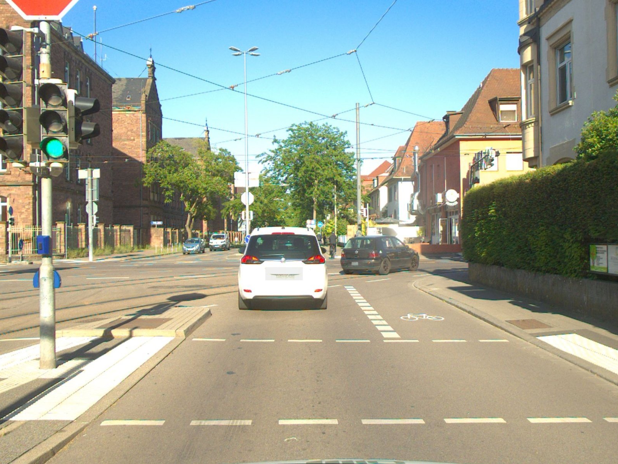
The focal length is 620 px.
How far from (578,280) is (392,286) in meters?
7.42

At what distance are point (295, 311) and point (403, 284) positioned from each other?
691 cm

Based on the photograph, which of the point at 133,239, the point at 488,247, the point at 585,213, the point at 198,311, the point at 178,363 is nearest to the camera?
the point at 178,363

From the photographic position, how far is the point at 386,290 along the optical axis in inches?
657

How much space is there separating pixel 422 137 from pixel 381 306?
61.0m

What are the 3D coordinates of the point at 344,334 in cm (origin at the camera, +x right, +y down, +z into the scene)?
(54, 149, 947)

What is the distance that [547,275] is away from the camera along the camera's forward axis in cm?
1237

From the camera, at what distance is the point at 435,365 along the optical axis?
7.34 meters

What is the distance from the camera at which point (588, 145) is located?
11.7 meters

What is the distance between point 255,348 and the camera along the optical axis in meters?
8.50

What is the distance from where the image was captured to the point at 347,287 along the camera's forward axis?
17.6 m

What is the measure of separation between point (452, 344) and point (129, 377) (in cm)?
438

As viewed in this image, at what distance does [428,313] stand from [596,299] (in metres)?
3.00

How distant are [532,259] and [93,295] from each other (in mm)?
10613

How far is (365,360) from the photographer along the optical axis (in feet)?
24.9

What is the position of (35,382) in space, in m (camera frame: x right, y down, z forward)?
(-2.79, 1.46, 6.44)

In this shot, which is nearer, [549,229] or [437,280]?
[549,229]

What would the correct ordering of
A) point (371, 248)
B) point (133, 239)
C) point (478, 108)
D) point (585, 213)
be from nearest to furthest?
1. point (585, 213)
2. point (371, 248)
3. point (478, 108)
4. point (133, 239)

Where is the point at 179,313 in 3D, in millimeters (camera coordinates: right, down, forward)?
(-2268, 1369, 11015)

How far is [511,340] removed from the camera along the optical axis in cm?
901

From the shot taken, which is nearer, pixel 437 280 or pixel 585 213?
pixel 585 213

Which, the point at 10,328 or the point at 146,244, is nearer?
the point at 10,328

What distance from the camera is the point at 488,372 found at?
6888mm
